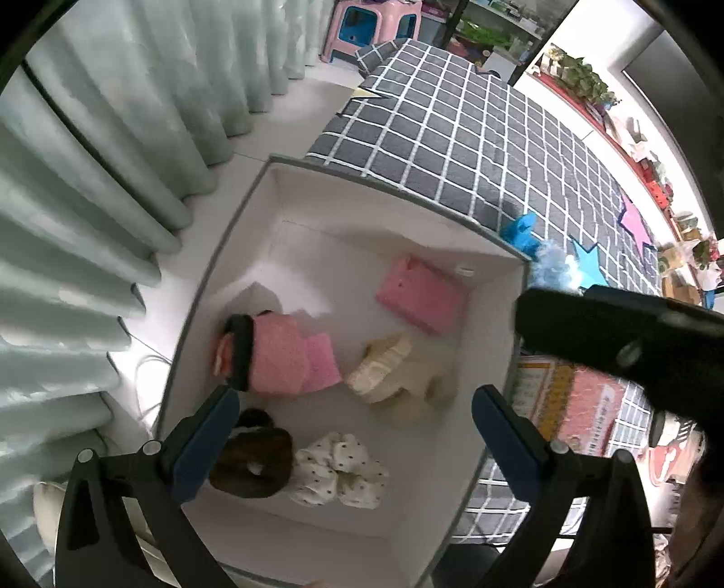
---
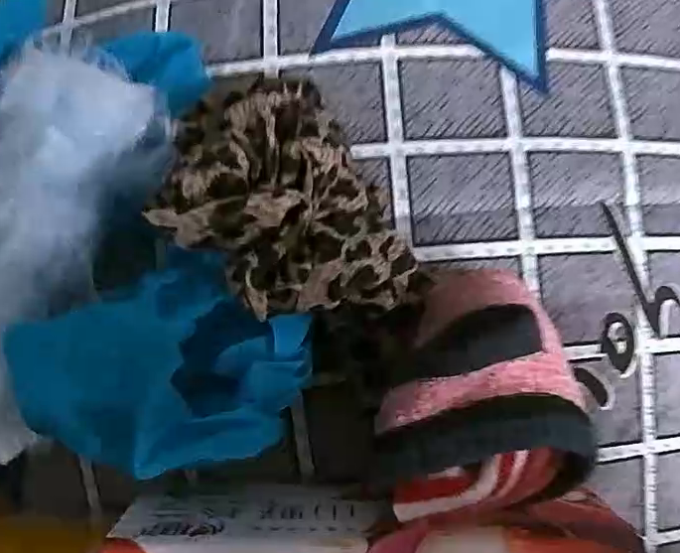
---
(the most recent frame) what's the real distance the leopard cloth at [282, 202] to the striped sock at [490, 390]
6.7 cm.
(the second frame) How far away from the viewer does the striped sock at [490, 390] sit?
14.3 cm.
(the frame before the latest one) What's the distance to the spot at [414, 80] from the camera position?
31.7 cm.
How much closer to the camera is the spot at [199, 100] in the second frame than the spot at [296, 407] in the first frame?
5.2 cm.
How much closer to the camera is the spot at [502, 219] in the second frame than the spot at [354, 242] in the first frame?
4.3 cm.
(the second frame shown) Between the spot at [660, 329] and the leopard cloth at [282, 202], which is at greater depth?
The spot at [660, 329].
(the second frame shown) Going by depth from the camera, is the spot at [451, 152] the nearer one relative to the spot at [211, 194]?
No.
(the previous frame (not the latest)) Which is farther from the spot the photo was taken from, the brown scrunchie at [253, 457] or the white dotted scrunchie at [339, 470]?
The white dotted scrunchie.
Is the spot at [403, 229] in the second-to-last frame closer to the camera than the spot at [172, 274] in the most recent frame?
No.
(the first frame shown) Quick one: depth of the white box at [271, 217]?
21.6 cm.
